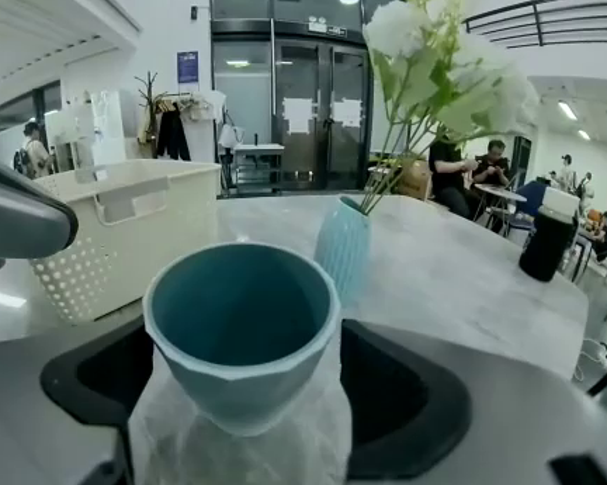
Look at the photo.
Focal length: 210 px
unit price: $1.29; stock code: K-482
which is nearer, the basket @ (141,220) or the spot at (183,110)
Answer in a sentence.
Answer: That would be the basket @ (141,220).
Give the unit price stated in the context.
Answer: $1.29
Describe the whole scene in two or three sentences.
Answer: A teal cup is held up close to the camera by a gripper, above a pale table with a ribbed light-blue vase of white flowers, a cream plastic basket and a dark cylindrical container. Behind the table is a bright indoor space with glass doors, clothes hanging on a rack, and several people, some of them seated.
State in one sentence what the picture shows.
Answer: The picture shows a gripper holding a teal cup in front of a table with a vase of white flowers and a cream basket, in a room with people in the background.
